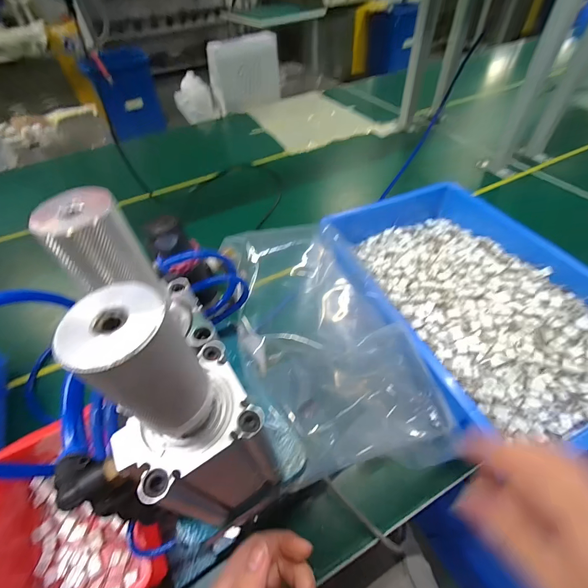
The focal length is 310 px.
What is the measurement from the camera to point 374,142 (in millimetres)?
913

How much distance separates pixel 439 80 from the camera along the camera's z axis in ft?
3.022

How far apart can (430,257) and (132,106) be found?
2482mm

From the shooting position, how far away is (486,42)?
2.668 feet

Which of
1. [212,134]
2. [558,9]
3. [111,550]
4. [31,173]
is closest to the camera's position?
[111,550]

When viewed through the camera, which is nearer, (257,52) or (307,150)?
(307,150)

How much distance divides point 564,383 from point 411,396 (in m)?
0.197

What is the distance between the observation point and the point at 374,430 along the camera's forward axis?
372mm

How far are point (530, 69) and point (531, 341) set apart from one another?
1.920 feet

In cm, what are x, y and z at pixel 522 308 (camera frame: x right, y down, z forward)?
(31.8, 2.0, 42.7)

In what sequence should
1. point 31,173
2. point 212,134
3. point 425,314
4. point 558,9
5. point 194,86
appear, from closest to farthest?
point 425,314 → point 558,9 → point 31,173 → point 194,86 → point 212,134

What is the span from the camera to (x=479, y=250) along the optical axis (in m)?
0.524

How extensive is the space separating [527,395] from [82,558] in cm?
52.3

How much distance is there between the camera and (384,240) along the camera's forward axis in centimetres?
58.6

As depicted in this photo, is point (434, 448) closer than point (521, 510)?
No

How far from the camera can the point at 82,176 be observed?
1.108 metres

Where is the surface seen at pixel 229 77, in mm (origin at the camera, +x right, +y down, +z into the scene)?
(-221, -744, 1051)

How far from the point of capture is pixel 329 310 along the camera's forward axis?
37.4cm

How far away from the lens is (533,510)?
0.184 metres

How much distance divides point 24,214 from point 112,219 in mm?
1328

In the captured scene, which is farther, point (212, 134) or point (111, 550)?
point (212, 134)

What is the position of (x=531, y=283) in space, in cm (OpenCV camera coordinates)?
(35.5, -1.5, 45.7)

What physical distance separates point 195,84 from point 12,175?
0.687 m
